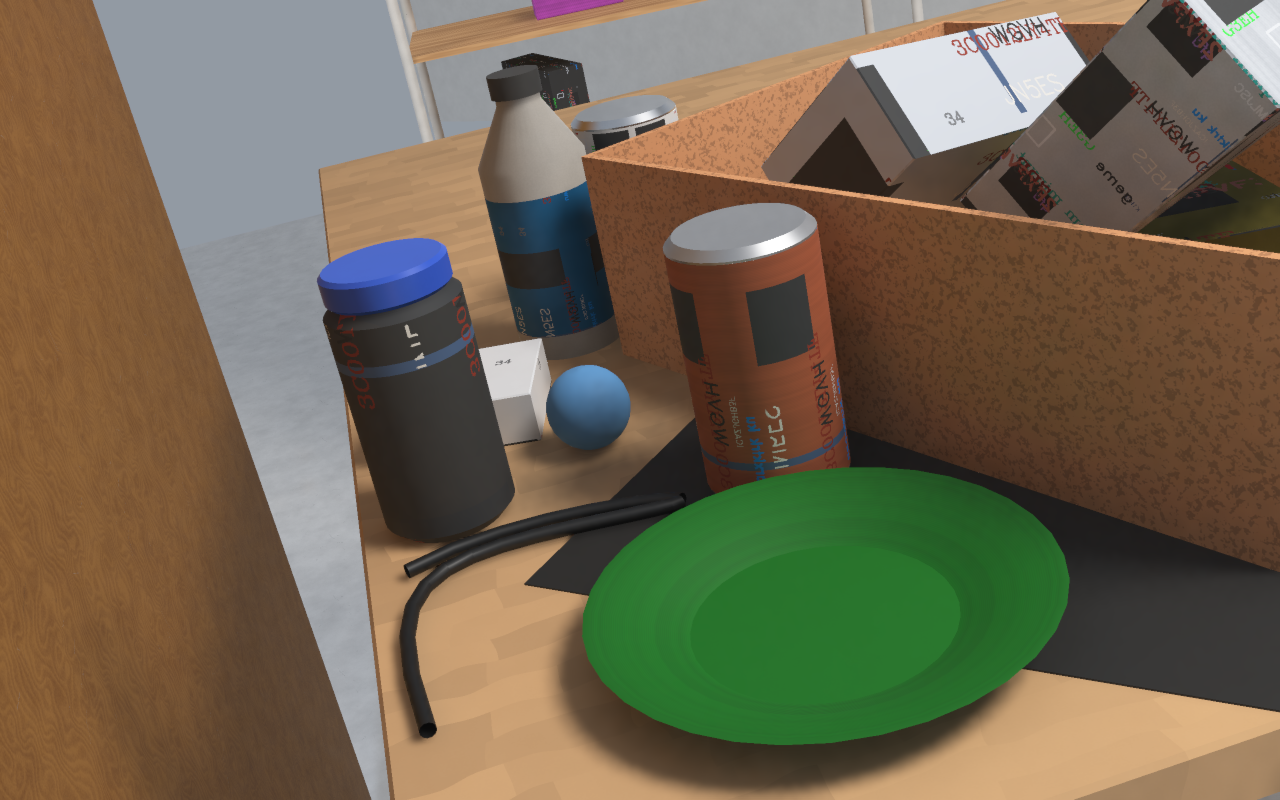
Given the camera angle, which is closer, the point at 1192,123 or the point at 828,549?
the point at 1192,123

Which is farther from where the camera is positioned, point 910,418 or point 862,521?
point 910,418

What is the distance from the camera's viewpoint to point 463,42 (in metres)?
1.962

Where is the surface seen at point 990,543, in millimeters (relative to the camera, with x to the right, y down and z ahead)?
(134, 55, 512)

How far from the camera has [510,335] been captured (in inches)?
33.65

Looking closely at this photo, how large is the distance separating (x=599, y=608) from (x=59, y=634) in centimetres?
33.5

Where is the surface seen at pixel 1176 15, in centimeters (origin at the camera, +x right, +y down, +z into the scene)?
(18.5, -13.3, 46.3)

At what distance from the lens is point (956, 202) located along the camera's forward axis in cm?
77.6

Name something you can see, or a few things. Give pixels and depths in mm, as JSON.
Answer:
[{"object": "bottle", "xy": [544, 221], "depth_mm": 765}]

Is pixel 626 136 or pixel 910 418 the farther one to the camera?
pixel 626 136

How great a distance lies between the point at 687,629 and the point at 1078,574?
0.149 metres

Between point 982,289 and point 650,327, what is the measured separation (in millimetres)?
248

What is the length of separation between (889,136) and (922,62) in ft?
0.184

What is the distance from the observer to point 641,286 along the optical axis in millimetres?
743

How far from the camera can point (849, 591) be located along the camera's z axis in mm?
516

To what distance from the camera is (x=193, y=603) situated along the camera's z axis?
3.341 ft

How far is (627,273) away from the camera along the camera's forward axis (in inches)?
29.47

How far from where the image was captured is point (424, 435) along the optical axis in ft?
1.951
